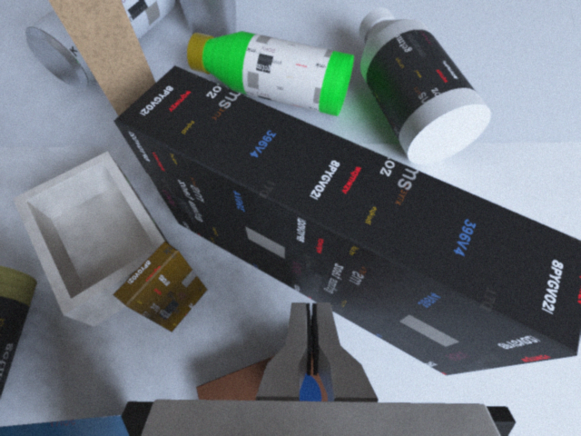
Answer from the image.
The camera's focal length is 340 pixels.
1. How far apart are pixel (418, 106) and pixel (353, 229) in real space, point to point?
Approximately 14.2 centimeters
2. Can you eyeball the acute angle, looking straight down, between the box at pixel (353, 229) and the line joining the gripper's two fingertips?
Approximately 29°
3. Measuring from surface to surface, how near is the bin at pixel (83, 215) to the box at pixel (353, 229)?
Approximately 1.2 centimeters
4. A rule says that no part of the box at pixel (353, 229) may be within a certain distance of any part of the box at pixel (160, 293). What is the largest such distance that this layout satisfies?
Approximately 2.7 centimeters
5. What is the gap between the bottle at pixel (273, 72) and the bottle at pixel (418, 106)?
Approximately 0.6 centimeters
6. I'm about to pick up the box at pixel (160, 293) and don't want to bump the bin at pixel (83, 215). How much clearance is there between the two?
Approximately 1.3 centimeters
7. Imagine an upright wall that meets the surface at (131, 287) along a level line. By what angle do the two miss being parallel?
Approximately 90°
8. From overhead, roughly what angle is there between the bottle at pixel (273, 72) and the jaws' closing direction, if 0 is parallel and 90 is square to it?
Approximately 18°
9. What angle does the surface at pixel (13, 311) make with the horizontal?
Approximately 88°
